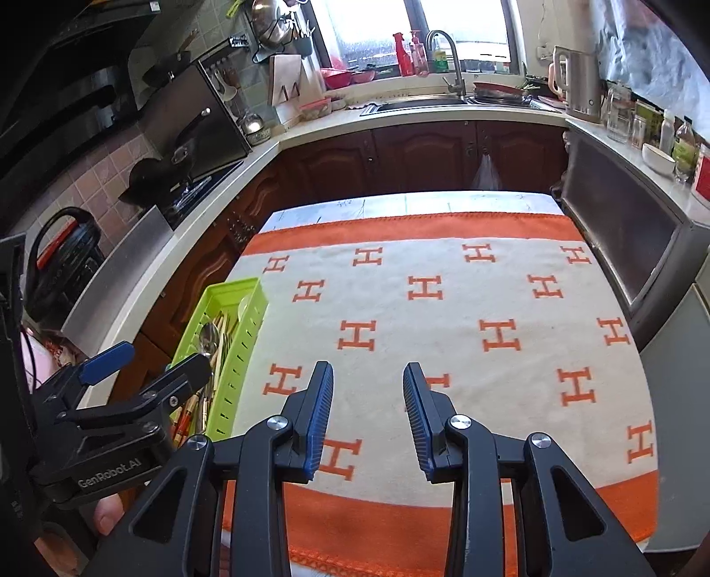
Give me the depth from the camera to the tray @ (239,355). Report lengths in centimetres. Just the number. 32.8
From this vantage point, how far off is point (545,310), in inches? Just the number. 11.8
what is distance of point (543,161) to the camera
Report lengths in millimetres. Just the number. 766
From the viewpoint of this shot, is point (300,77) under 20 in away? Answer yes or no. No.
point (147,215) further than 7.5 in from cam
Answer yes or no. Yes.
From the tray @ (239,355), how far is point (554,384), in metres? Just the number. 0.385
